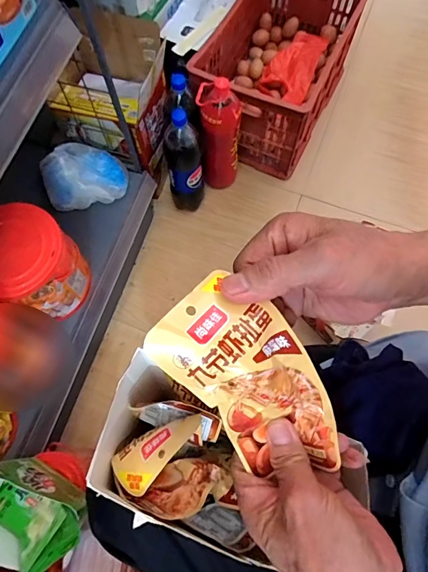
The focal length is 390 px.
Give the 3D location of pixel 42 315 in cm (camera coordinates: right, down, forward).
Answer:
(-31.6, 5.5, 71.2)

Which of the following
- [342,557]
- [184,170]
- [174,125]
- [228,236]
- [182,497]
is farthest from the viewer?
[228,236]

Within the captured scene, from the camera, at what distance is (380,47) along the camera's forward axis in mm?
1178

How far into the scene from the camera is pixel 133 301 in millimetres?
943

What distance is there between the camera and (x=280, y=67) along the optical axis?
1.07 meters

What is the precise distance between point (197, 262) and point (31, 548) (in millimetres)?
660

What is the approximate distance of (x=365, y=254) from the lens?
22.1 centimetres

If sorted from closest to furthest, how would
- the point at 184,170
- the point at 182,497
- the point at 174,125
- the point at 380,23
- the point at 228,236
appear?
the point at 182,497
the point at 174,125
the point at 184,170
the point at 228,236
the point at 380,23

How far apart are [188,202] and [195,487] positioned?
799mm

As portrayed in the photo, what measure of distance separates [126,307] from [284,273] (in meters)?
0.76

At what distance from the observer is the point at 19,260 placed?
24.48 inches

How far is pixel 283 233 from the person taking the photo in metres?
0.24

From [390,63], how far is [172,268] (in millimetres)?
925

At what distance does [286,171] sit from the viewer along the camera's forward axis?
1.07 meters

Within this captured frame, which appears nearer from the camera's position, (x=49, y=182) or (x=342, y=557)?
(x=342, y=557)

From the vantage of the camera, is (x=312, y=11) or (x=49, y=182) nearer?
(x=49, y=182)

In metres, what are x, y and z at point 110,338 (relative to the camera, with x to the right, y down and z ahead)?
(-0.244, 0.122, 0.912)

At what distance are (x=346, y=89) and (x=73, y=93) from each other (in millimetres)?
784

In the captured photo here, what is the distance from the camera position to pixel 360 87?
115.9 cm

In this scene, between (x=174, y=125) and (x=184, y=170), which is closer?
(x=174, y=125)

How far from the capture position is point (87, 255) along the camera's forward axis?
31.97 inches

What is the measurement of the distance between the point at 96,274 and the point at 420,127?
1.00 metres

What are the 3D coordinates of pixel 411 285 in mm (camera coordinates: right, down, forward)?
(125, 0, 245)
